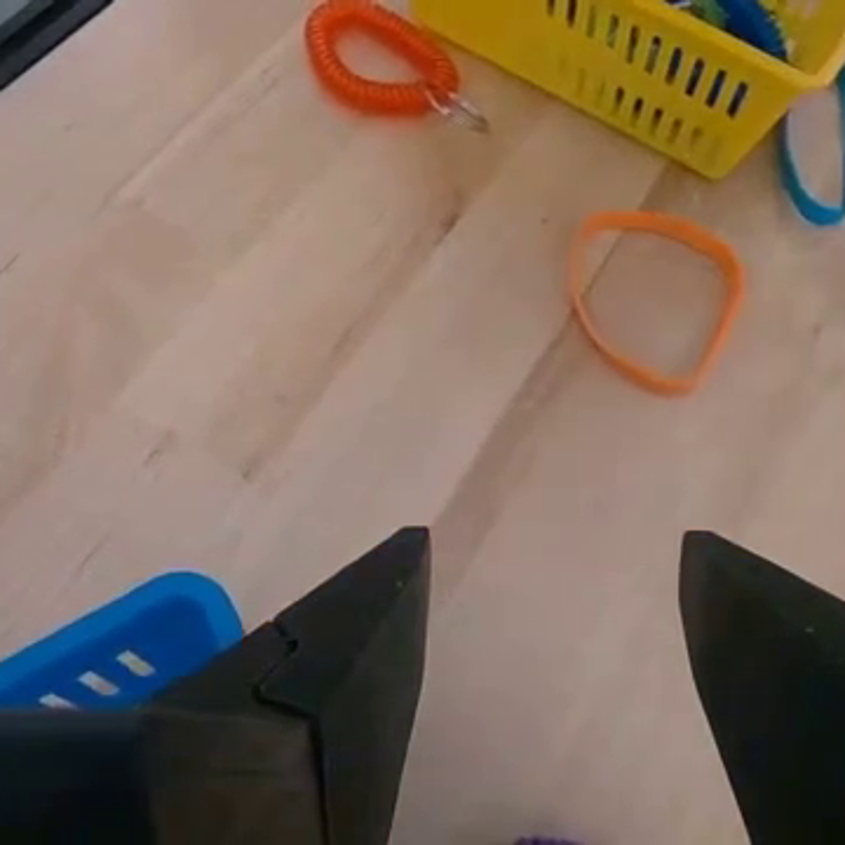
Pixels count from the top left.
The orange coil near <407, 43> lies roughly 0.221 m from the fingertips.
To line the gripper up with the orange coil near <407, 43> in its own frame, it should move 0.043 m to the left and 0.088 m up.
